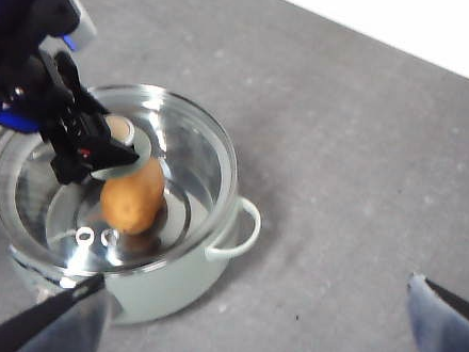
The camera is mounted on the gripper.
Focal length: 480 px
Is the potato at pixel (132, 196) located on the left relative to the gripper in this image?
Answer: Yep.
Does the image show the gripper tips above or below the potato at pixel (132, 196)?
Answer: Below.
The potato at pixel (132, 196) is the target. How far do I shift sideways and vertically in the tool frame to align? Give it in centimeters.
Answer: 13.4 cm to the left, 11.7 cm down.
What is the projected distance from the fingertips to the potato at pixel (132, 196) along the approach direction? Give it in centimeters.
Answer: About 36.0 cm.
